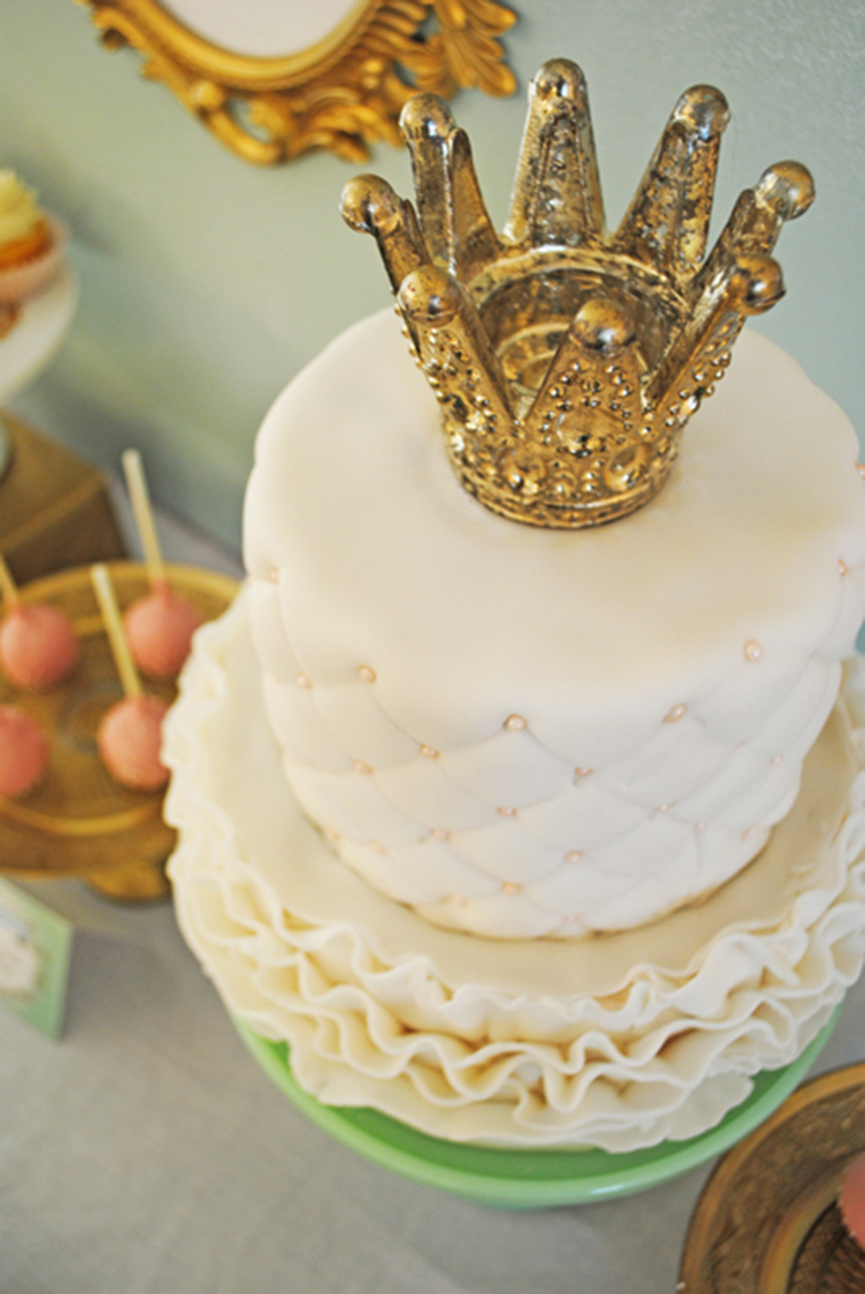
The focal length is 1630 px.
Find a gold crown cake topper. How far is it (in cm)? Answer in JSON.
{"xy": [573, 298], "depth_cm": 47.6}
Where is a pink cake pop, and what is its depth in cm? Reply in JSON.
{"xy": [161, 606], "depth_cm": 67.5}
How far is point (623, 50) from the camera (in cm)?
51.8
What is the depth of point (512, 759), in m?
0.444
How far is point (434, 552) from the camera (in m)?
0.457
